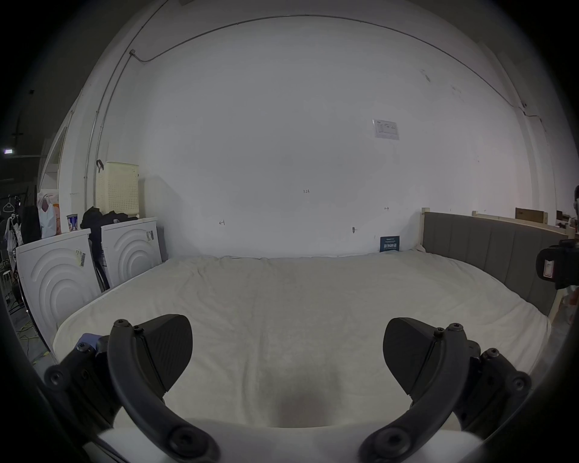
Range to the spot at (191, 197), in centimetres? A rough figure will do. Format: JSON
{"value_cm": 124}
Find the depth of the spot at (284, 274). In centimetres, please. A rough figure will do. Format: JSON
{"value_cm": 88}
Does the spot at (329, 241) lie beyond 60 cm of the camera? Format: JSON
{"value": true}
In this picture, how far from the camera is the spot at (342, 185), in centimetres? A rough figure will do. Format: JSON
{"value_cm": 117}
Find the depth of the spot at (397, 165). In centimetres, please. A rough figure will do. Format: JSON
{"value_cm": 111}
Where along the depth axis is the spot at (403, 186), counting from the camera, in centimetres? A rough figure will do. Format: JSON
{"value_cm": 113}
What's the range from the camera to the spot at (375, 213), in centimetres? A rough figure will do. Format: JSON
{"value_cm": 118}
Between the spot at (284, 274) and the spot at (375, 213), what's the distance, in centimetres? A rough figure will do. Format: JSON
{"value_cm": 82}
